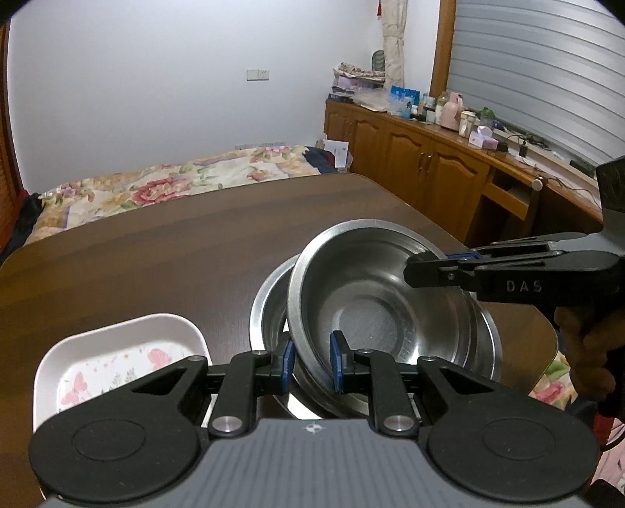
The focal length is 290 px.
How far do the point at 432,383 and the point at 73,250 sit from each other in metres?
0.414

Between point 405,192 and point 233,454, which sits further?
point 405,192

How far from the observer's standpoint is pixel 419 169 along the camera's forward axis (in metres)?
1.415

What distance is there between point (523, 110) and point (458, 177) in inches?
25.53

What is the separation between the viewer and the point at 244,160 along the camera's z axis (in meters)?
1.276

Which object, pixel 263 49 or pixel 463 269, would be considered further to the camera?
pixel 263 49

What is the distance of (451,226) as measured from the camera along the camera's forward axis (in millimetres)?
1325

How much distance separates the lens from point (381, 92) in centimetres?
173.7

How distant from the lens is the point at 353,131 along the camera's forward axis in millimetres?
1844

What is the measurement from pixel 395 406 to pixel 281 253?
257 mm

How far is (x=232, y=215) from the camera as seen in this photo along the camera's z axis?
0.365 meters

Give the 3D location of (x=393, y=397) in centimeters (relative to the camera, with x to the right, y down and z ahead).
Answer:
(2.1, 3.4, 7.1)

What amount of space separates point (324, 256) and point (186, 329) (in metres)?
0.108

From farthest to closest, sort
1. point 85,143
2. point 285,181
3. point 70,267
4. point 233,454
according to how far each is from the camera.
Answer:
1. point 85,143
2. point 285,181
3. point 70,267
4. point 233,454

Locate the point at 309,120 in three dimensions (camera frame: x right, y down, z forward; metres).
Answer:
(-0.058, -1.189, 2.072)

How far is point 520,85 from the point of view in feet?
3.444

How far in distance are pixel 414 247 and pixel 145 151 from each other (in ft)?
6.793

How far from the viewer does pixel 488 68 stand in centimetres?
117.7

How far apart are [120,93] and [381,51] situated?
1941mm

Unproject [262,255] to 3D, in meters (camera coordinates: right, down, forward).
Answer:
(-0.057, -0.016, 0.305)

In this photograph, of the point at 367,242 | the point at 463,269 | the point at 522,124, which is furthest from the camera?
the point at 522,124

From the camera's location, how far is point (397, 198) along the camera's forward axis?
1.501ft

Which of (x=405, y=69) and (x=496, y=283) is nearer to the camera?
(x=496, y=283)
